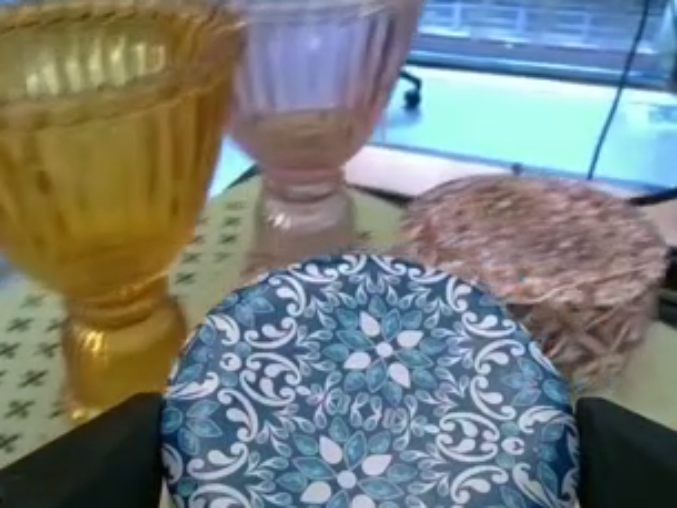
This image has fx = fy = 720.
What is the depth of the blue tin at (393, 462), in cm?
9.9
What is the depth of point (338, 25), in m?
0.167
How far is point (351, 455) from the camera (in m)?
0.097
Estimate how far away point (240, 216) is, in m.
0.250
